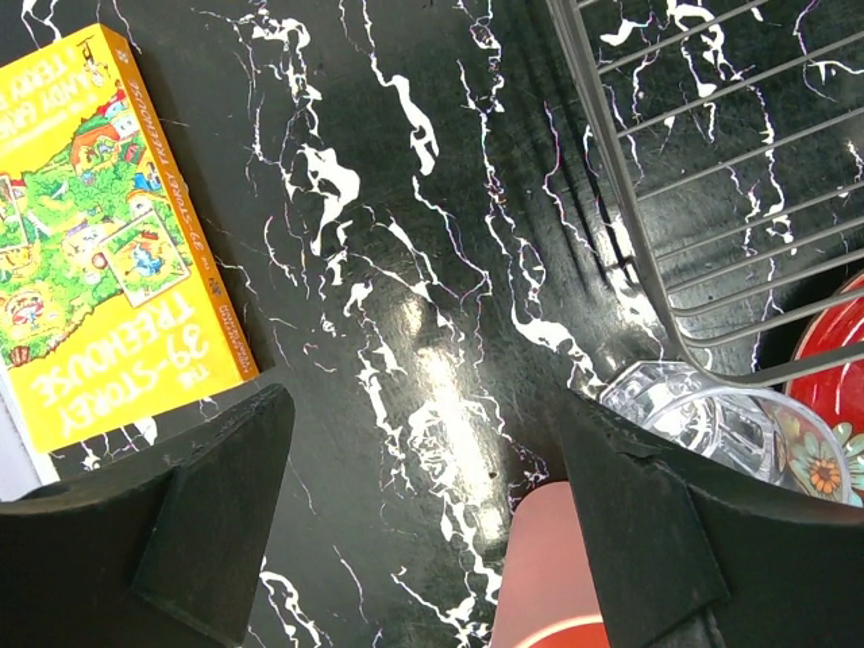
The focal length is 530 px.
gripper moves left: farther from the rack near x=691, y=311?
yes
Which horizontal way, in image terms, does the plate near x=832, y=392 need to be moved to align with the gripper?
left
